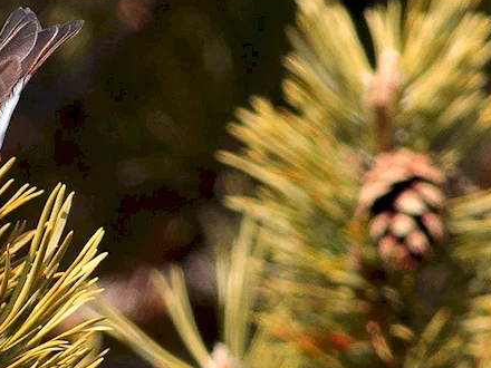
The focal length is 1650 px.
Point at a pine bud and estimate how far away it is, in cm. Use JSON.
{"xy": [384, 96], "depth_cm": 56.6}
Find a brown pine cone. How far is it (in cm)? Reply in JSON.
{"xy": [404, 207], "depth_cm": 54.8}
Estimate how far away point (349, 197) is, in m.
0.57
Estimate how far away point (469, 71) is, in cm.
59.1
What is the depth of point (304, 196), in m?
0.58
